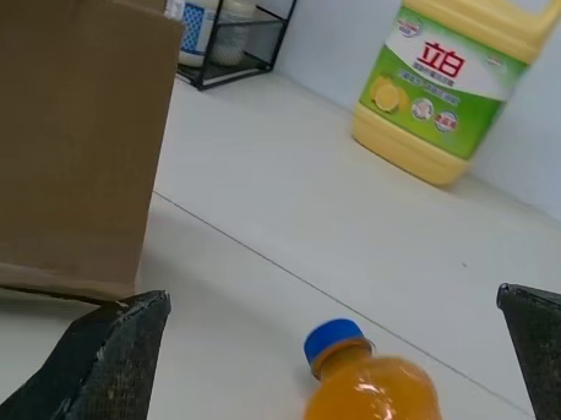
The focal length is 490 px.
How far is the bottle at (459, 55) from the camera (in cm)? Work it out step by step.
Real size ≈ 13.3 cm
Opposite edges: (396, 18), (513, 87)
Size in pixels = √((513 − 396)² + (87 − 18)²) = 136 px
Distance = focal length × real size ÷ size in pixels = 490 × 13.3 ÷ 136 = 47.9 cm
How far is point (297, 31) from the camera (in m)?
0.61
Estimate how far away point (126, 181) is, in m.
0.18
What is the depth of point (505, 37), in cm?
43.7
